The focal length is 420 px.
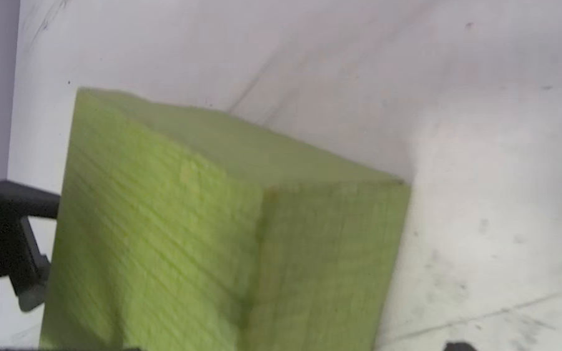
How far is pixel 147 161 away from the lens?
145mm

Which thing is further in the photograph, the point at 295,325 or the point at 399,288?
the point at 399,288

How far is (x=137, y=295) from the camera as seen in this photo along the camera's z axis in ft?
0.483

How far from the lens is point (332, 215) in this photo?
4.95 inches

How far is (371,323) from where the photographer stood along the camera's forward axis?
15.9 cm

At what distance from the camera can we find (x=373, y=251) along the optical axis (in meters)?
0.148

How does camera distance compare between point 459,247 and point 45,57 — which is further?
point 45,57

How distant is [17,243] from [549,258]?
0.776 ft

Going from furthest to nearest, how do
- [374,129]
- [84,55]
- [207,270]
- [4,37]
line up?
[4,37], [84,55], [374,129], [207,270]

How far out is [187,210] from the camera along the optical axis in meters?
0.128

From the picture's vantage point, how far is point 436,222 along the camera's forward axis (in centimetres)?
15.0

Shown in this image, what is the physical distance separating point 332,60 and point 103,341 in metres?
0.137

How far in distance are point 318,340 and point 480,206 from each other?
0.218 feet

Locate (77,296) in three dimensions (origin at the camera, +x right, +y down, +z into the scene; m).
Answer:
(-0.083, 0.045, 0.180)

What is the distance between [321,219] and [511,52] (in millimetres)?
80

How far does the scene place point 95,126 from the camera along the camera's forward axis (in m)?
0.171

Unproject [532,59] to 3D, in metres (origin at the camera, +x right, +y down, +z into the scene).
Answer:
(0.079, -0.034, 0.126)

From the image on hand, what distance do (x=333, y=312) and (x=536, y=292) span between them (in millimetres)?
61

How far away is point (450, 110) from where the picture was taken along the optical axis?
0.145 meters

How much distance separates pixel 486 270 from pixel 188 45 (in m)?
0.205

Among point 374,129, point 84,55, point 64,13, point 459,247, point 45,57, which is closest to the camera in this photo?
point 459,247

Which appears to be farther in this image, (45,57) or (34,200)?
(45,57)

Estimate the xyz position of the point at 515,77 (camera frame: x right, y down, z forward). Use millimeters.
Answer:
(75, -30, 130)
